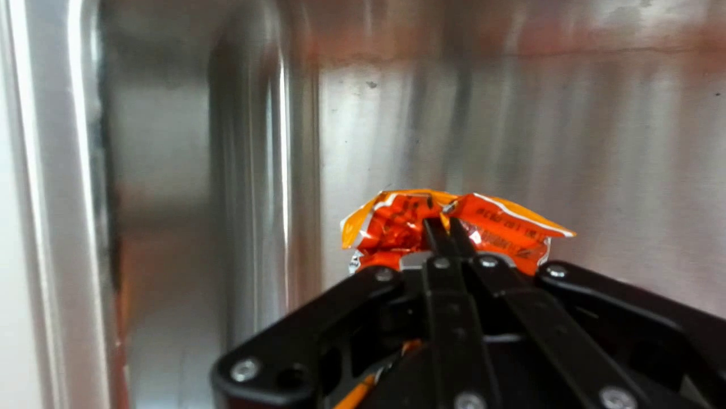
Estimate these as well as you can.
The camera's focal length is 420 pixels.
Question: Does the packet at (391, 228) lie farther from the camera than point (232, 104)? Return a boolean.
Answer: False

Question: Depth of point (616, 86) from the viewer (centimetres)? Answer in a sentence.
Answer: The camera is separated from point (616, 86) by 20.7 cm.

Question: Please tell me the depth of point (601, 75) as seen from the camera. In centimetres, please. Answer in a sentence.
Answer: Along the camera's viewing axis, point (601, 75) is 20.7 cm out.

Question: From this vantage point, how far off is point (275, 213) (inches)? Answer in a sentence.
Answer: The camera sees point (275, 213) at a depth of 8.7 in.

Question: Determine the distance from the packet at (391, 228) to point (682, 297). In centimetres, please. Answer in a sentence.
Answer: A straight line from the packet at (391, 228) to point (682, 297) would be 16.6 cm long.

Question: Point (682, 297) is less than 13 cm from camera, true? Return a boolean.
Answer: False

